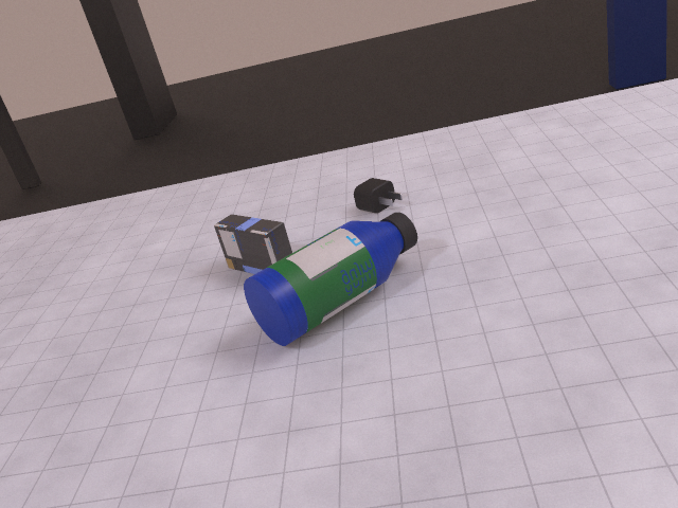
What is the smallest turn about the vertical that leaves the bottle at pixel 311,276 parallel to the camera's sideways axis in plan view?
About 39°
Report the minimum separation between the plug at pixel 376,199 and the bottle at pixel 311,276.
About 3 in
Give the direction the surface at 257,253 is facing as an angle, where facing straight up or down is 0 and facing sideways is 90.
About 90°
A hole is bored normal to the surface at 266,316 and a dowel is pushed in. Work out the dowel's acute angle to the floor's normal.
About 90°
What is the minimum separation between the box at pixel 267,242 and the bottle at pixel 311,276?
About 2 in
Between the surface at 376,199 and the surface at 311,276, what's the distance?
About 7 in
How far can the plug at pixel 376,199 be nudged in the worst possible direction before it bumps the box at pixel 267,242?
About 4 in
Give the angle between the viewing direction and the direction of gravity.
About 63°
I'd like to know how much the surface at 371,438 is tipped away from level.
About 0°
